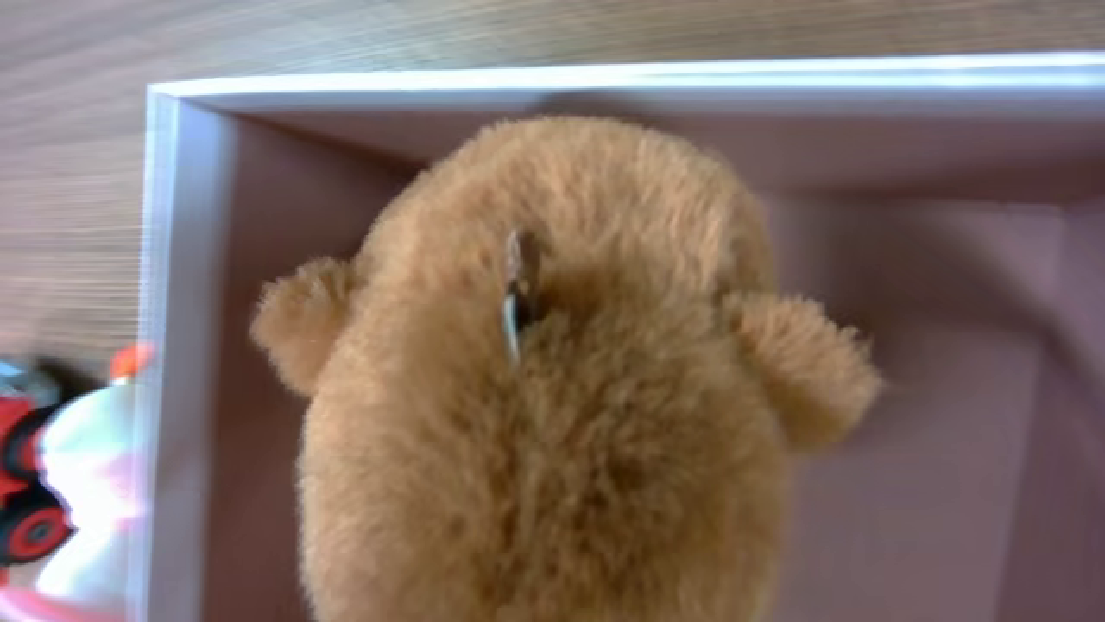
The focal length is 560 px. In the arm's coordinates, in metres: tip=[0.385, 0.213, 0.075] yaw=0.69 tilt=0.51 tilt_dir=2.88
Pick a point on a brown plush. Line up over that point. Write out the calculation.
Brown plush: pixel (543, 484)
Going straight down, the gripper lands at: (633, 416)
Offset right in the image ≈ 0.009 m, ignoring height (the point only appears left of the landing spot because of the viewpoint)
Offset up in the image ≈ 0.014 m, ignoring height (the point only appears below the landing spot because of the viewpoint)
Image right, in the arm's axes = (cos(yaw), sin(yaw)) = (cos(0.69), sin(0.69)) = (0.771, 0.637)
Image up, in the arm's axes = (-sin(yaw), cos(yaw)) = (-0.637, 0.771)
Move = offset right × image right + offset up × image up = 0.009 × (0.771, 0.637) + 0.014 × (-0.637, 0.771) = (-0.002, 0.017) m
Goal = tip + move = (0.385, 0.213) + (-0.002, 0.017) = (0.383, 0.230) m
Length of the move = √((-0.002)² + 0.017²) = 0.017 m
Already lined up (within 0.02 m)? 0.017 < 0.02, so yes
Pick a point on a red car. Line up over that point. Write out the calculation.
Red car: pixel (37, 529)
Going straight down, the gripper lands at: (633, 416)
Offset right in the image ≈ -0.267 m
Offset up in the image ≈ -0.069 m
Image right, in the arm's axes = (cos(yaw), sin(yaw)) = (cos(0.69), sin(0.69)) = (0.771, 0.637)
Image up, in the arm's axes = (-sin(yaw), cos(yaw)) = (-0.637, 0.771)
Move = offset right × image right + offset up × image up = -0.267 × (0.771, 0.637) + (-0.069) × (-0.637, 0.771) = (-0.162, -0.223) m
Goal = tip + move = (0.385, 0.213) + (-0.162, -0.223) = (0.223, -0.010) m
Length of the move = √((-0.162)² + (-0.223)²) = 0.276 m
Already lined up (within 0.02 m)? 0.276 ≥ 0.02, so no
